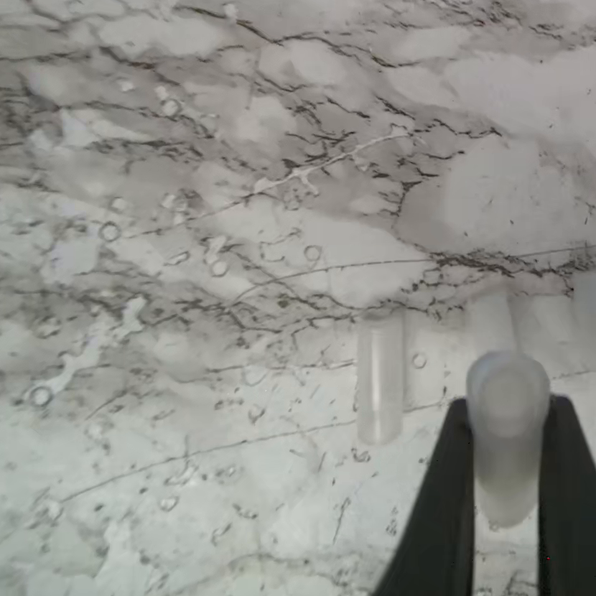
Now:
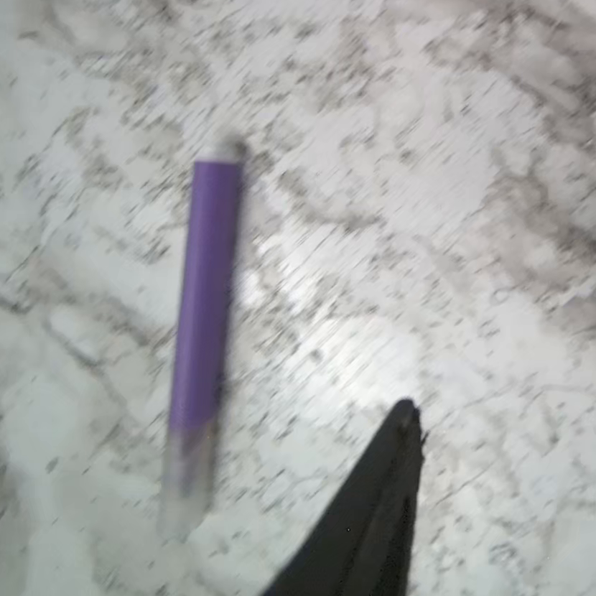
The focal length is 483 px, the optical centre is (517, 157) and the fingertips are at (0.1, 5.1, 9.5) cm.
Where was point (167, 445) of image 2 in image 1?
out of view
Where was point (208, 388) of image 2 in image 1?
out of view
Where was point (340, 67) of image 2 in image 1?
out of view
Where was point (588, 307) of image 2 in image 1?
[101, 375]
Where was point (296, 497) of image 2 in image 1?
out of view
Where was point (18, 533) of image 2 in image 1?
out of view
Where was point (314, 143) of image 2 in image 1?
out of view
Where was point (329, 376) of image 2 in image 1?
out of view
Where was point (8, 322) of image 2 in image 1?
out of view
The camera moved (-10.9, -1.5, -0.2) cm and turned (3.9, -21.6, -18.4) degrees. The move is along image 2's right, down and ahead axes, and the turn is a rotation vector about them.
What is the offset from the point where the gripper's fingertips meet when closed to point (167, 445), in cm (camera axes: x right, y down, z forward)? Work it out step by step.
Same point in image 1: out of view, so can't triangulate
Estimated depth ≈ 17.7 cm
Right of the camera ≈ -12.8 cm
Down from the camera ≈ 9.9 cm
From the fingertips = (right, down, depth) − fingertips = (-12.8, 9.9, 17.7) − (0.1, 5.1, 9.5) = (-12.9, 4.8, 8.2) cm
Between the fingers? no
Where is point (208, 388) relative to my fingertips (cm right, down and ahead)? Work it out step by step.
Same point in image 1: out of view, so can't triangulate
Estimated depth ≈ 18.2 cm
Right of the camera ≈ -11.6 cm
Down from the camera ≈ 8.1 cm
From the fingertips = (right, down, depth) − fingertips = (-11.6, 8.1, 18.2) − (0.1, 5.1, 9.5) = (-11.7, 3.0, 8.7) cm
Between the fingers? no
